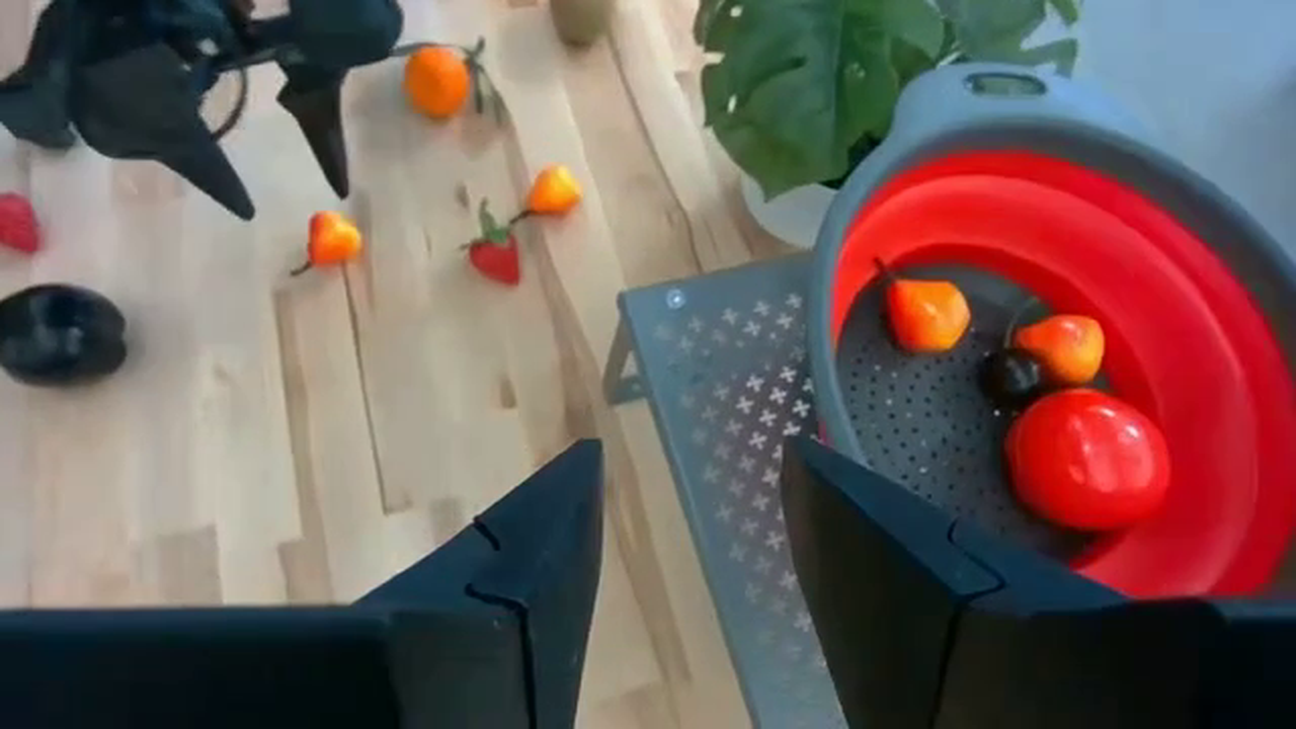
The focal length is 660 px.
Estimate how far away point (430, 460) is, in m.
0.388
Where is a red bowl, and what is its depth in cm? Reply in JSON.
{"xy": [1015, 213], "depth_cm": 27.7}
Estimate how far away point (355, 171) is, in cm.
44.8
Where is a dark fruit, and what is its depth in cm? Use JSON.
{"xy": [61, 322], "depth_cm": 34.7}
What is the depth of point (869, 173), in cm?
22.5
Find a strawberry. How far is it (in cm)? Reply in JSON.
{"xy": [493, 256], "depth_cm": 41.6}
